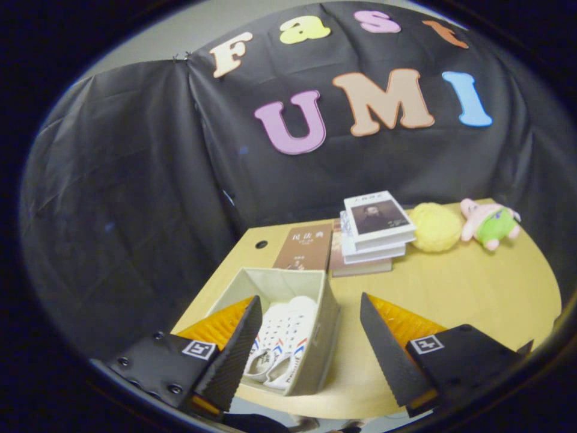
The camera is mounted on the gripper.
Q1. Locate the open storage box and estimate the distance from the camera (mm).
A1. (324, 328), 281 mm

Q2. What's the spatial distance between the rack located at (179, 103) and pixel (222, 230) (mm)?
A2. I don't see a rack.

